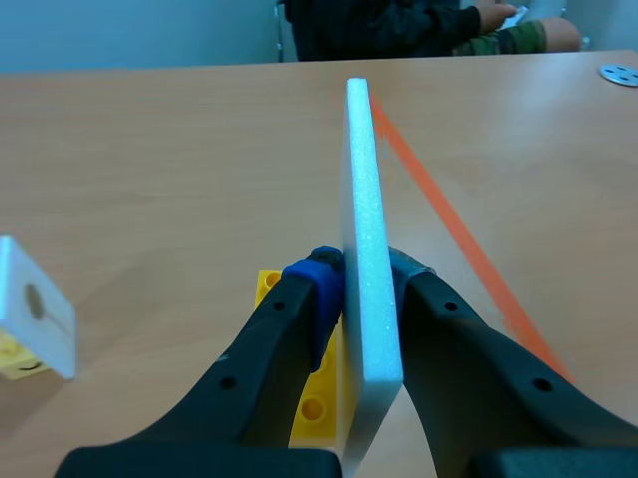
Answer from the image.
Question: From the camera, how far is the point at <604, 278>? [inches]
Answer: 13.5 inches

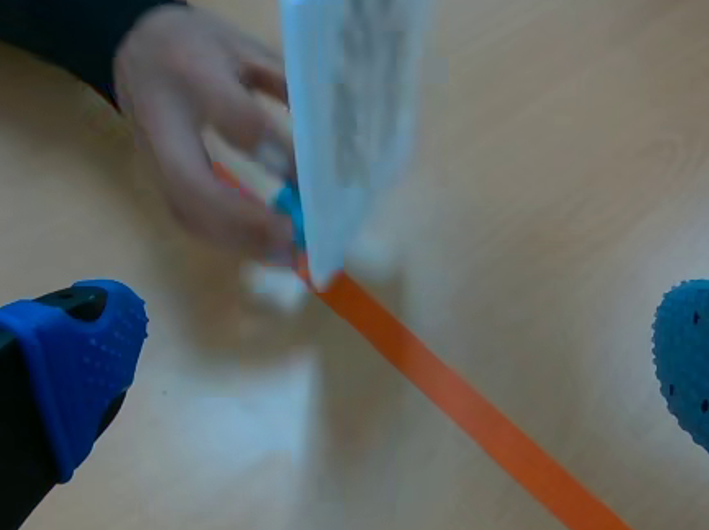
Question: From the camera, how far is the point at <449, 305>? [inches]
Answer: 13.0 inches

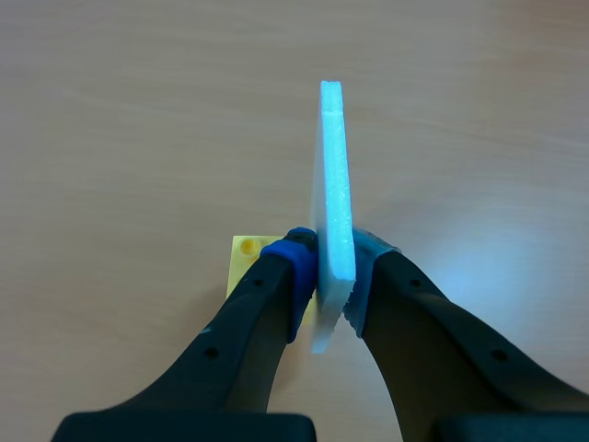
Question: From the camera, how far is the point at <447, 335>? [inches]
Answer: 3.4 inches

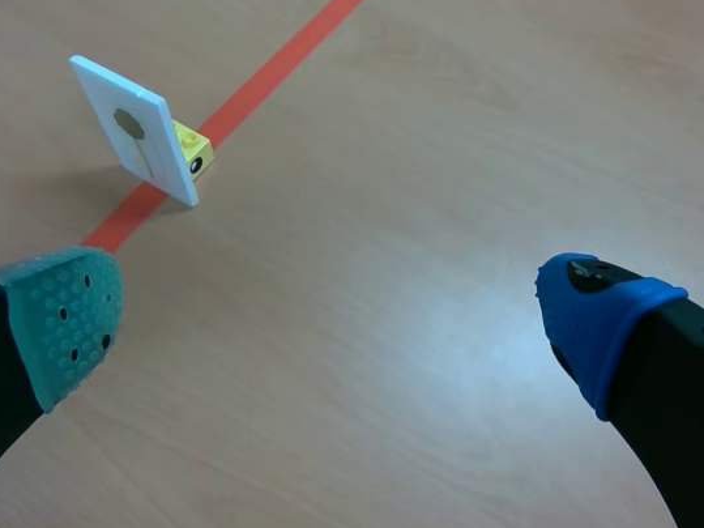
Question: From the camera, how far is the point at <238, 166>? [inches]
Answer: 13.4 inches

